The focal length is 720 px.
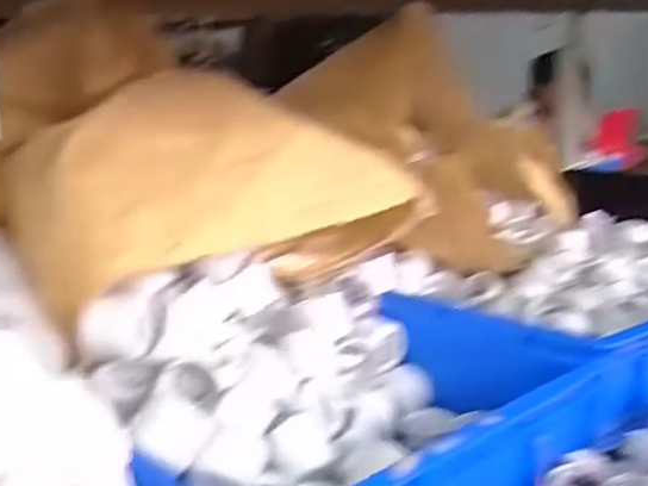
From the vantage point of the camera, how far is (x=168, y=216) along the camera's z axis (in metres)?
0.675

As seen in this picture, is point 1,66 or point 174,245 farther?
point 1,66

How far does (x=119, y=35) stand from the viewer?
83.3 centimetres

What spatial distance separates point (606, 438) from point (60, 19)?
73.6 centimetres

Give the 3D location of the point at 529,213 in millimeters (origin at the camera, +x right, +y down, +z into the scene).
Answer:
(291, -41, 1035)

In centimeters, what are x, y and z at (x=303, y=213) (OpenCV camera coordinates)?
(-2.1, -2.9, 71.9)

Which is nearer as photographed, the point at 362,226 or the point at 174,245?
the point at 174,245

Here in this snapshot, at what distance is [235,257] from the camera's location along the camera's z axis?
2.464ft

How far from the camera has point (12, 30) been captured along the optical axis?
0.795 m

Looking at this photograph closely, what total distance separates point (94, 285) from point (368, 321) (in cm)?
31.6

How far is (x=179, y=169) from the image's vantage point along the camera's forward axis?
703 mm

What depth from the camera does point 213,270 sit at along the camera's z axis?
744mm

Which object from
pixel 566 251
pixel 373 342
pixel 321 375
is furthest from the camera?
pixel 566 251

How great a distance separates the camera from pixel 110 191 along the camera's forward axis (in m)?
0.671

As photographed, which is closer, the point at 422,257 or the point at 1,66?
the point at 1,66

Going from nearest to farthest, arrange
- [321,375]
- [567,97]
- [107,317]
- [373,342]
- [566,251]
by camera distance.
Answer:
[107,317]
[321,375]
[373,342]
[566,251]
[567,97]

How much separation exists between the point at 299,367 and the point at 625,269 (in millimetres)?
531

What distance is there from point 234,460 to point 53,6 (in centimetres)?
53.9

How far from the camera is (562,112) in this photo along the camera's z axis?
1914 mm

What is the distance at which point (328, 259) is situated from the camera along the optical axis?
2.774 feet

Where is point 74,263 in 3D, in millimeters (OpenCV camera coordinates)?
(-229, 19, 644)

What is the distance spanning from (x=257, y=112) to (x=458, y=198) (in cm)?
31.9

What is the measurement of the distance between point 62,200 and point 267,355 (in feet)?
0.795
